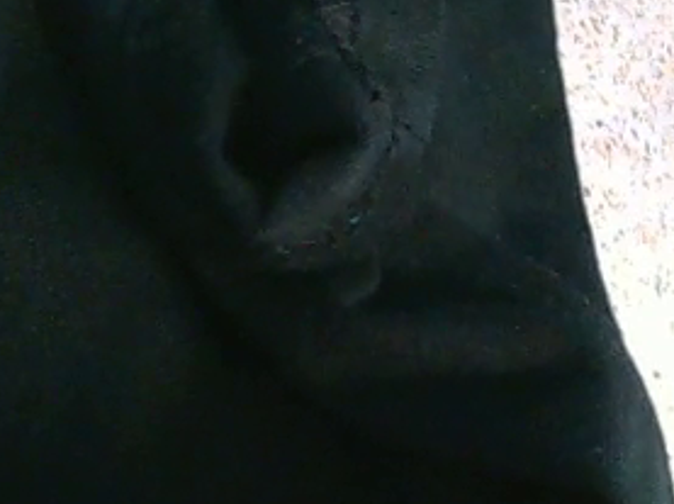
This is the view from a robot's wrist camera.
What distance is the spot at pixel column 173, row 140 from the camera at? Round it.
5 inches.
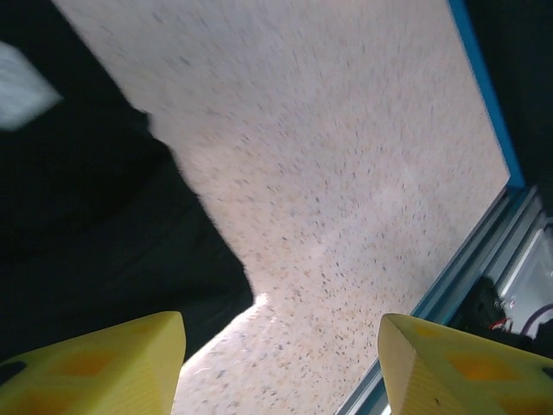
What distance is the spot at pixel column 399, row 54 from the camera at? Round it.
14 inches.
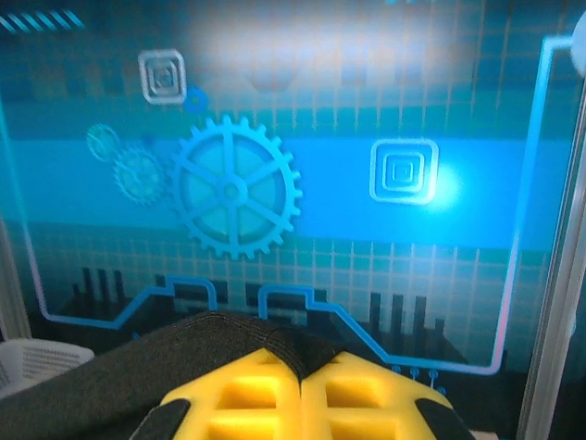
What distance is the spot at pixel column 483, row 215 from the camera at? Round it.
25 inches.
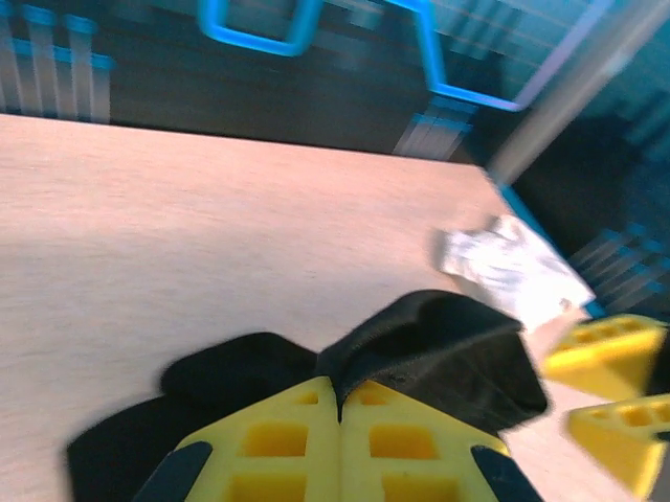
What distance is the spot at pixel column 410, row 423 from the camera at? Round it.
3 inches.
